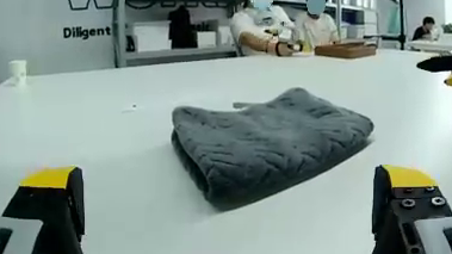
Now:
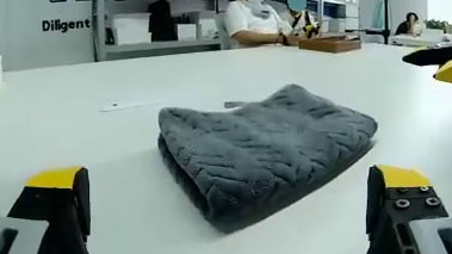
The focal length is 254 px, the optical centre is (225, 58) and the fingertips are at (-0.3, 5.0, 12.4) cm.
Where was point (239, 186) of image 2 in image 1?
[234, 169]
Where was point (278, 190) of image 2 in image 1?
[270, 175]
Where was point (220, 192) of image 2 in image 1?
[218, 174]
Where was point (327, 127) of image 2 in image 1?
[323, 125]
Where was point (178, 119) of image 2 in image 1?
[189, 116]
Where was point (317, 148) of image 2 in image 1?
[310, 143]
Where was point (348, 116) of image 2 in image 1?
[345, 115]
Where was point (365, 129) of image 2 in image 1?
[359, 127]
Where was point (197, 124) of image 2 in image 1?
[205, 120]
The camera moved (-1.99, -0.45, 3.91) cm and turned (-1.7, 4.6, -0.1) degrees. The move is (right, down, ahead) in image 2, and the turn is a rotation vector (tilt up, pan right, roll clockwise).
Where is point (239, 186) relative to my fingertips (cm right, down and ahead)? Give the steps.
Same point in image 1: (234, 169)
Lens distortion: noticeable, but triangulation still works here
Corrected for the turn = (234, 169) rotated by (1.7, -4.6, 0.1) degrees = (213, 160)
Disparity in x = 213 − 239 = -26 px
Pixels from centre = 213 − 225 = -12 px
Depth = (focal length × move right − pixels from centre × move ahead) ÷ disparity = (254 × (-1.99) − (-12) × 3.91) ÷ (-26) = (-505.46 − (-46.92)) ÷ (-26) = -458.54 ÷ (-26) = 17.6 cm
Right of the camera ≈ 1.1 cm
Down from the camera ≈ 9.8 cm
Offset = (right, down, depth) − fingertips = (1.1, 9.8, 17.6) − (-0.3, 5.0, 12.4) = (1.4, 4.8, 5.2) cm
Would closing now pinch that exact spot? no
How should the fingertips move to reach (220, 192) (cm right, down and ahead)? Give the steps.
Same point in image 1: (218, 174)
Lens distortion: too large to triangulate
Depth by eye ≈ 17.5 cm
Right of the camera ≈ -0.4 cm
Down from the camera ≈ 10.3 cm
Offset = (right, down, depth) − fingertips = (-0.4, 10.3, 17.5) − (-0.3, 5.0, 12.4) = (-0.1, 5.3, 5.1) cm
Would closing now pinch that exact spot? no
